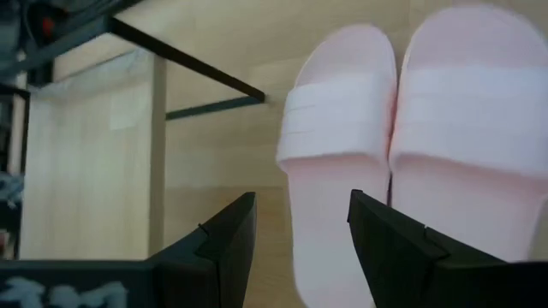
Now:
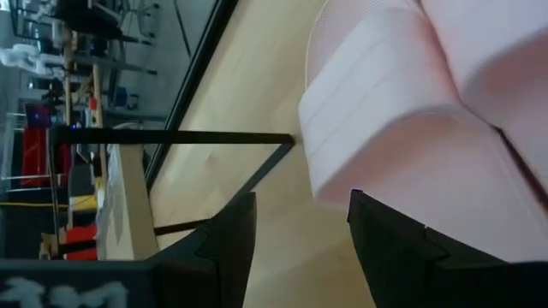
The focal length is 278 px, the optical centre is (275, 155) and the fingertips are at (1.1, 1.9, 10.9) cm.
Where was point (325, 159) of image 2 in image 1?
[296, 144]
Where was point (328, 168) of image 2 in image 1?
[297, 152]
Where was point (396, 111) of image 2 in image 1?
[353, 147]
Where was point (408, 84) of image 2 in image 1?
[366, 134]
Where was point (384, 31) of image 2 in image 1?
[368, 90]
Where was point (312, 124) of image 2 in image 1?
[293, 113]
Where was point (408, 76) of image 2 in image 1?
[369, 129]
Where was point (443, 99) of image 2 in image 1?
[379, 152]
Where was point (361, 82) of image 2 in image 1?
[342, 113]
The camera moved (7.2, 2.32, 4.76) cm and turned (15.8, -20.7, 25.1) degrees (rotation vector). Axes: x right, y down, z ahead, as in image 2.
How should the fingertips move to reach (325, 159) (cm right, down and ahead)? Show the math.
Same point in image 1: (296, 144)
Lens distortion: small
Without the rotation = (296, 144) rotated by (-15.8, 20.7, -25.1) degrees = (414, 190)
Shift in x = 414 - 325 = 89 px
Pixels from centre = 414 - 275 = 139 px
Depth = (focal length · move right - pixels from centre · move ahead) / shift = (278 · 7.2 - 139 · 4.76) / 89 = (2001.6 - 661.64) / 89 = 1339.96 / 89 = 15.1 cm
Right of the camera = (x - centre x) · depth / focal length = (325 - 275) · 15.1 / 278 = 2.7 cm
Down from the camera = (y - centre y) · depth / focal length = (159 - 155) · 15.1 / 278 = 0.2 cm
From the fingertips = (right, down, depth) - fingertips = (2.7, 0.2, 15.1) - (1.1, 1.9, 10.9) = (1.6, -1.7, 4.2) cm
Between the fingers? no
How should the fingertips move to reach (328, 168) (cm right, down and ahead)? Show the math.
Same point in image 1: (297, 152)
Lens distortion: small
Without the rotation = (297, 152) rotated by (-15.8, 20.7, -25.1) degrees = (420, 198)
Shift in x = 420 - 328 = 92 px
Pixels from centre = 420 - 275 = 145 px
Depth = (focal length · move right - pixels from centre · move ahead) / shift = (278 · 7.2 - 145 · 4.76) / 92 = (2001.6 - 690.2) / 92 = 1311.4 / 92 = 14.3 cm
Right of the camera = (x - centre x) · depth / focal length = (328 - 275) · 14.3 / 278 = 2.7 cm
Down from the camera = (y - centre y) · depth / focal length = (168 - 155) · 14.3 / 278 = 0.7 cm
From the fingertips = (right, down, depth) - fingertips = (2.7, 0.7, 14.3) - (1.1, 1.9, 10.9) = (1.6, -1.2, 3.4) cm
Between the fingers? no
